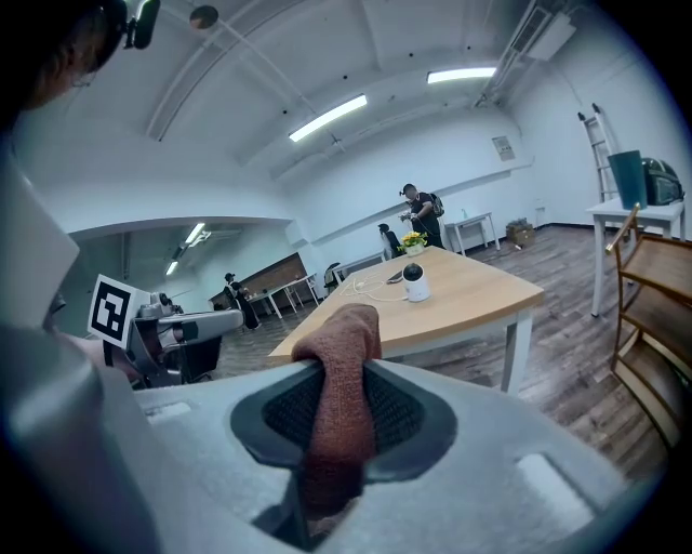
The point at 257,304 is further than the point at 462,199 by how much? approx. 2.2 m
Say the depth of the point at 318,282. approx. 4.0 m
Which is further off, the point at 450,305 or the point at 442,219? the point at 442,219
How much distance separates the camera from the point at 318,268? approx. 3.9 m
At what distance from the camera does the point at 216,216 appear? approx. 1.8 m
